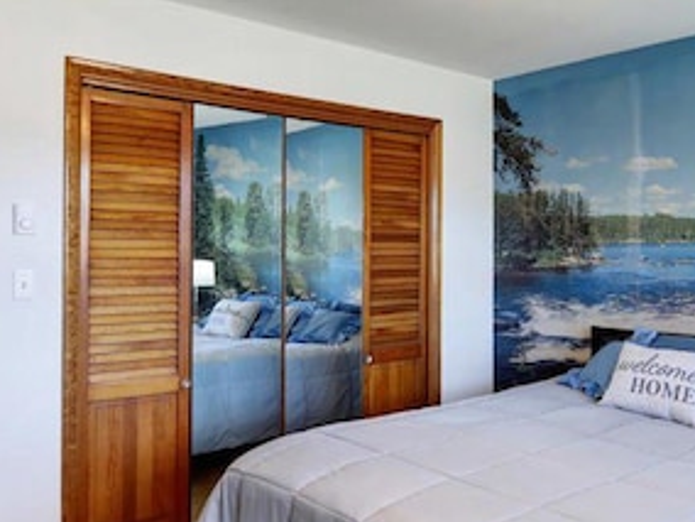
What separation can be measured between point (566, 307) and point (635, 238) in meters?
0.62

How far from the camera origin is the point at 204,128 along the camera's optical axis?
3537 mm

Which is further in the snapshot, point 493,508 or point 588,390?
point 588,390

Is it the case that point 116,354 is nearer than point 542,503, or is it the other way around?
point 542,503

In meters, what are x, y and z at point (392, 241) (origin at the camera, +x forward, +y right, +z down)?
(4.15, 0.29, -0.11)

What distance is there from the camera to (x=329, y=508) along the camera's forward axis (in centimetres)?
208

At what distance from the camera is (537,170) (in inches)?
167

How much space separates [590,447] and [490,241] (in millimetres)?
2286

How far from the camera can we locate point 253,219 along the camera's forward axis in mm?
3685

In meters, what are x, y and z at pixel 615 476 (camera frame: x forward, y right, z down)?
(2.05, 0.81, 0.65)

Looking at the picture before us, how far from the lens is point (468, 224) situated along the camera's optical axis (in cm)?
441

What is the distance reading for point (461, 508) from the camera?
1880 millimetres

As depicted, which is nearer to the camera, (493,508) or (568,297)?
(493,508)

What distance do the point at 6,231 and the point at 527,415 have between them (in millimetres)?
2143

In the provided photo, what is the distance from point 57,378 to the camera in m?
3.19

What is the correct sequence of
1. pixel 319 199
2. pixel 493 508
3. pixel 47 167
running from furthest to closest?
pixel 319 199 → pixel 47 167 → pixel 493 508

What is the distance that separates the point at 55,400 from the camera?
3181mm

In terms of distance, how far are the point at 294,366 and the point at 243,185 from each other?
956 mm

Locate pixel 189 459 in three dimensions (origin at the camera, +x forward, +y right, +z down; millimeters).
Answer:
(3520, -674, 900)

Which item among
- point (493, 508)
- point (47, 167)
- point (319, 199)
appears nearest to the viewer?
point (493, 508)

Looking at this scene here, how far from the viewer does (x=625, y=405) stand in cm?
286

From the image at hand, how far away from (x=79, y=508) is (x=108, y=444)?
0.86 ft

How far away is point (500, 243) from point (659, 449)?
7.57 feet
